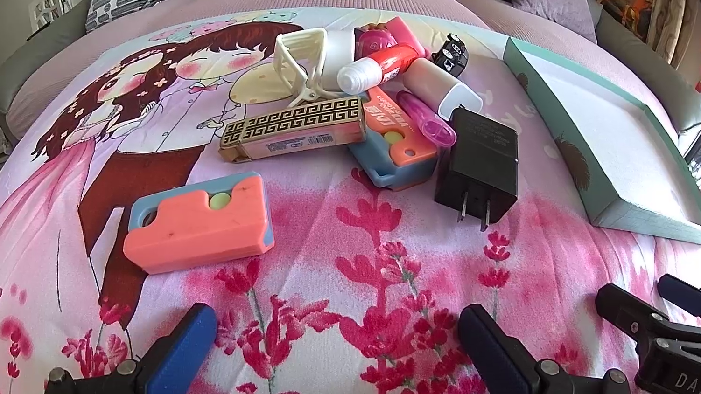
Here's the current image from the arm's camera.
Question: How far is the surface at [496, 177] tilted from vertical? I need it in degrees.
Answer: Around 82 deg

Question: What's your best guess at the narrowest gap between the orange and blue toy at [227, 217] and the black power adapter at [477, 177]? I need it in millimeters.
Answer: Around 77 mm

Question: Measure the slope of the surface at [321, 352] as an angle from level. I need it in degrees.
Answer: Around 0 deg

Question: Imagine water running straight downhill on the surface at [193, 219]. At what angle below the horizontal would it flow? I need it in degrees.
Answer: Around 2 deg

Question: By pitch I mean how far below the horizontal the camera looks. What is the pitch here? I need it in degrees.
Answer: Around 51 deg

